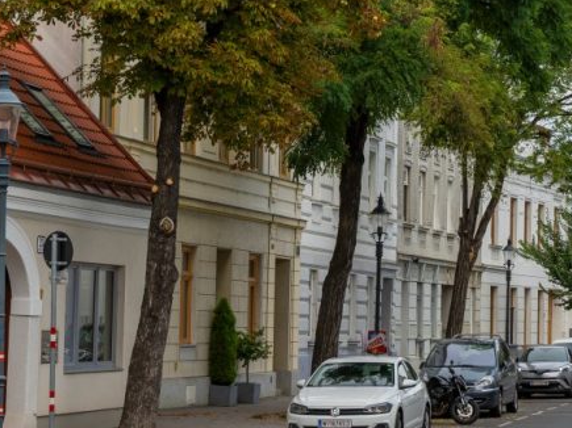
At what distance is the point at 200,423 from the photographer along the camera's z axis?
3072 centimetres

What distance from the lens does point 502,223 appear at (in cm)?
6985

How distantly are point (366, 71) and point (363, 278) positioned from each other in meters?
21.4

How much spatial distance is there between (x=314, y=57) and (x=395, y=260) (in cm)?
2882

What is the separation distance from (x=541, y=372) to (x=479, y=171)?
7.34m

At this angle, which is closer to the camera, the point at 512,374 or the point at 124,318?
the point at 124,318

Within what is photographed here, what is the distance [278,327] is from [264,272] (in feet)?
7.85

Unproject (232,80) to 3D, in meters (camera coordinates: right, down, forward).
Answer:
(-0.74, -1.85, 23.73)

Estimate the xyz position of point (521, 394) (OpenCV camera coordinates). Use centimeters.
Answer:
(687, 528, 4970)

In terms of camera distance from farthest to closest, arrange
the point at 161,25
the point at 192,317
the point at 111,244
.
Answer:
the point at 192,317 > the point at 111,244 > the point at 161,25

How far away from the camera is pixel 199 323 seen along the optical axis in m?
36.4

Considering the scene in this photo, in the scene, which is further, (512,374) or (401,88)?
(512,374)

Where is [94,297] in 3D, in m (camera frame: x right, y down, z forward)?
(-3.22, 1.40, 28.89)

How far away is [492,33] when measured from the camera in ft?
115

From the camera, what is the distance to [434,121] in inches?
1248

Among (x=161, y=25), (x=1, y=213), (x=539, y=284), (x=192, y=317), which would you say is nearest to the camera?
(x=1, y=213)

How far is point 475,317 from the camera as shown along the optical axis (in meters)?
65.8

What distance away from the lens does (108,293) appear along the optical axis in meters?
29.5

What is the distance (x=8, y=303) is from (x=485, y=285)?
141 feet

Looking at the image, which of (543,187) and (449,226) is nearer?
(449,226)

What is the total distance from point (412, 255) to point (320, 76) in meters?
31.0

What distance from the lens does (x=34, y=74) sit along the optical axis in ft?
97.8

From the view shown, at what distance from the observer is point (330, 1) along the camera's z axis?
24.6m
